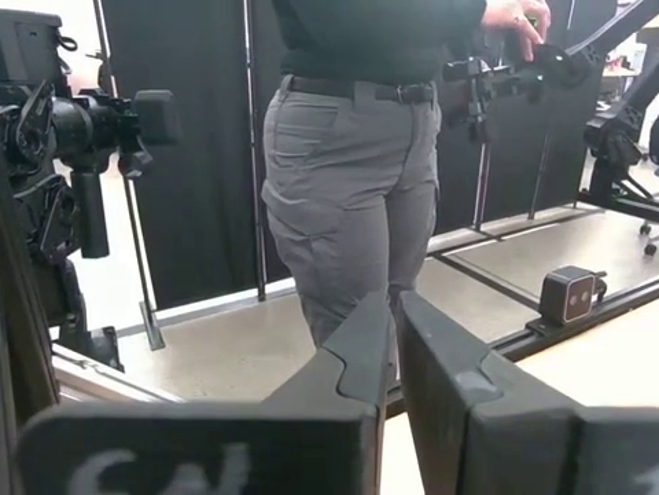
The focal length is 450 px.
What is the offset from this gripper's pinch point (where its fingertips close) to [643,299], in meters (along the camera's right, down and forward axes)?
(0.345, 0.041, 0.386)

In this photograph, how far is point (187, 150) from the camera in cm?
146.5

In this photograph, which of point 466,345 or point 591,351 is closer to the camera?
point 466,345

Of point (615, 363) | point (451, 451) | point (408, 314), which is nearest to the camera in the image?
point (451, 451)

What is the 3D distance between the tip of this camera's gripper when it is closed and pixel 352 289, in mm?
597

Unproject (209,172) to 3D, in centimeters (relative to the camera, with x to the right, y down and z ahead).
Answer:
(-40.4, -25.2, 152.1)

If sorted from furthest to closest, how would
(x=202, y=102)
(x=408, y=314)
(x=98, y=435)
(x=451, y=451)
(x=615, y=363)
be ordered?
(x=202, y=102) → (x=615, y=363) → (x=408, y=314) → (x=451, y=451) → (x=98, y=435)

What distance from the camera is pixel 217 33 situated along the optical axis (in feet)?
4.522

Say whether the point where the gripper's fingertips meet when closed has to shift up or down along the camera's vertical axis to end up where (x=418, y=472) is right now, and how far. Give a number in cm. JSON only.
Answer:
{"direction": "down", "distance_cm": 12.7}

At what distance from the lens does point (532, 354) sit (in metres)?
0.406

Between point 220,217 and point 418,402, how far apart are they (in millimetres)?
1571

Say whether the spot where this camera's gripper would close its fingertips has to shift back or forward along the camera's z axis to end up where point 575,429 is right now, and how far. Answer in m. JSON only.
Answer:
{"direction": "back", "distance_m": 0.073}

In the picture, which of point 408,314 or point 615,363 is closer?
point 408,314

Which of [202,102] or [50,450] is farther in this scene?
[202,102]

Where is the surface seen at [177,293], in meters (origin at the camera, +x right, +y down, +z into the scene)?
(-0.547, 0.167, 1.634)

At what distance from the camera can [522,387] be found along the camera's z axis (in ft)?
0.203

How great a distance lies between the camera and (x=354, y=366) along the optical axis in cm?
6.9

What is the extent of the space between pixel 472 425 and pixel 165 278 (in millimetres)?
1650

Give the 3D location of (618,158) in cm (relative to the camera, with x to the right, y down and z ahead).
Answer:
(55.5, -17.0, 83.0)

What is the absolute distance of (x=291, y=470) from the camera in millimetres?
35

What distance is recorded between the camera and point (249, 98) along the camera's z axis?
4.874ft

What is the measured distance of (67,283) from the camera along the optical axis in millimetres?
467

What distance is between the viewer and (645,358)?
0.384 m

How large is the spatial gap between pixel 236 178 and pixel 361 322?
154.0 cm

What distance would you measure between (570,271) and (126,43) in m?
1.325

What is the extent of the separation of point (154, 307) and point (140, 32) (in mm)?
892
